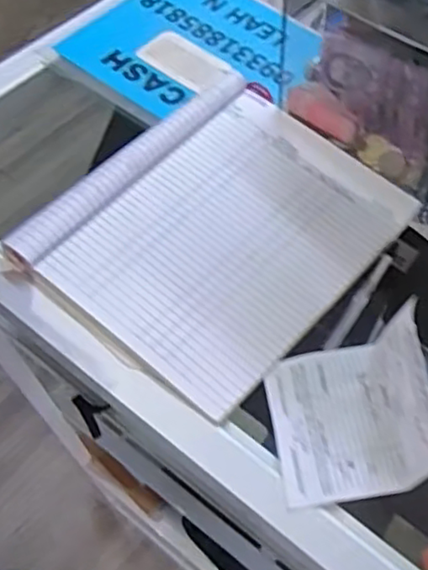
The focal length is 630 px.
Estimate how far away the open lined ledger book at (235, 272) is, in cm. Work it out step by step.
Edges: (303, 129), (112, 341)
True span ≈ 22.5 cm
Span in pixels = √((303 - 112)² + (341 - 129)²) = 285 px
Depth = focal length · true span / span in pixels = 630 · 22.5 / 285 = 49.7 cm
